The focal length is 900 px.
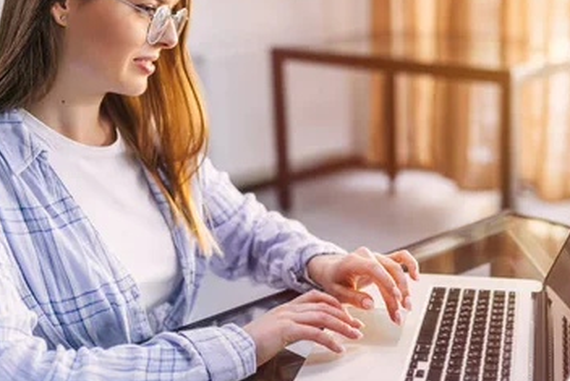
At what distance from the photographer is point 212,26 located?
350cm

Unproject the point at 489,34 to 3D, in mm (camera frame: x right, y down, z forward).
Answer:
(788, -599, 3467)

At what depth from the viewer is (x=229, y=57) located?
3.53 meters

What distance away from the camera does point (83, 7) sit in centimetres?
110

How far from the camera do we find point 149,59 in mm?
1157

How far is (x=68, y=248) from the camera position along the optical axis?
1.07 meters

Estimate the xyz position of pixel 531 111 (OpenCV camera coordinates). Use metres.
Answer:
(0.92, -0.30, 3.39)

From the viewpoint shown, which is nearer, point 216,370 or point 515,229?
point 216,370

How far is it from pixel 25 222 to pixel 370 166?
3078 mm

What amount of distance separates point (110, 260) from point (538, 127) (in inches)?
101

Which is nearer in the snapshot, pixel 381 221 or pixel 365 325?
pixel 365 325

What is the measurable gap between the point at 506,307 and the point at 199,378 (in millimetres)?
405

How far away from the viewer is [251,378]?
985 mm

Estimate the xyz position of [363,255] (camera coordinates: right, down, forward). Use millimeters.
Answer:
(101, 83, 1164)

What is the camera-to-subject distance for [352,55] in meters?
3.13

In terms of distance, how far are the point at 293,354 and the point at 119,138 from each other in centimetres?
43

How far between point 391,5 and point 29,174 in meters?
2.83

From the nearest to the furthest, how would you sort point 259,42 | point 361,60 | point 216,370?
point 216,370 < point 361,60 < point 259,42

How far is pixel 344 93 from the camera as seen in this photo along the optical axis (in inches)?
161

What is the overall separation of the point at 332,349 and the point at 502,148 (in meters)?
1.89

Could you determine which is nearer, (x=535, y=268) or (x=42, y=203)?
(x=42, y=203)

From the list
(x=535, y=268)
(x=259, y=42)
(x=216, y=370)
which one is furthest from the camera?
(x=259, y=42)

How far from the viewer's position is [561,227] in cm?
143
